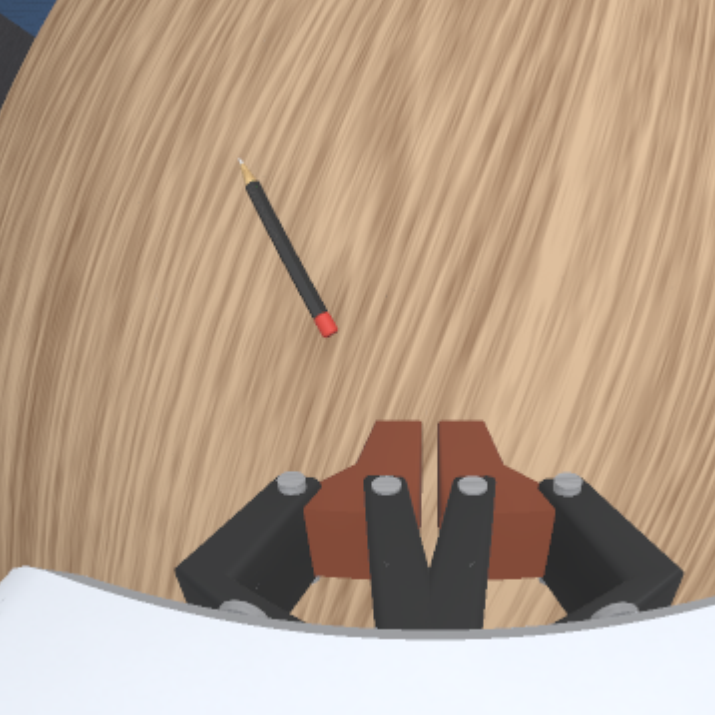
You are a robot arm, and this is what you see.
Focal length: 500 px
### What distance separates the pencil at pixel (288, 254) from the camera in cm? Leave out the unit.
28.8

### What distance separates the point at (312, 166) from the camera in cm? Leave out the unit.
29.2

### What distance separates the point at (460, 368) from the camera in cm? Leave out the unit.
27.8

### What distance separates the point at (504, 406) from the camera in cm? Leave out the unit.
27.4

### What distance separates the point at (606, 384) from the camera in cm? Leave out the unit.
25.9

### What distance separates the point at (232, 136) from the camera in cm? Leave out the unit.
30.4

